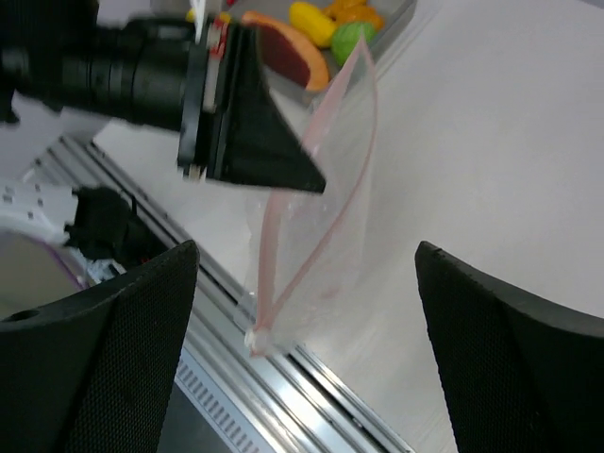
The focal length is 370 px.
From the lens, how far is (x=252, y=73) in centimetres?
22.8

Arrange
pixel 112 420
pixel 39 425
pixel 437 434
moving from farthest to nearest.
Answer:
pixel 437 434
pixel 112 420
pixel 39 425

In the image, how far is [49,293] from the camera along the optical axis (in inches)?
22.82

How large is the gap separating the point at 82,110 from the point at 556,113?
64.1 cm

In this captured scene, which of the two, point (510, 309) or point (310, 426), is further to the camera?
point (310, 426)

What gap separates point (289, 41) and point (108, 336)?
2.176 feet

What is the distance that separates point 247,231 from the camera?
0.572m

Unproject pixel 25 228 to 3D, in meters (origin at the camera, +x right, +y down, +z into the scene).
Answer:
(-0.324, -0.001, 0.420)

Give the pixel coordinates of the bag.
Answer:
(321, 227)

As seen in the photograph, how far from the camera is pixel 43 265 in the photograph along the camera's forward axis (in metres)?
0.603

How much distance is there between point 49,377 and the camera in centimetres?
6.7

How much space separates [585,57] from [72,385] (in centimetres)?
79.8

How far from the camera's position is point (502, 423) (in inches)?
3.37

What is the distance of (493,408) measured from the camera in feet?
0.295

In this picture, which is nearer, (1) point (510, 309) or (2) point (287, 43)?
(1) point (510, 309)

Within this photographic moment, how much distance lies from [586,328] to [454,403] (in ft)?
0.183

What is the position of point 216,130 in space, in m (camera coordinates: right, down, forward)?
(-0.057, -0.063, 0.235)

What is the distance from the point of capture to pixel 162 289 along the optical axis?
11.7 cm
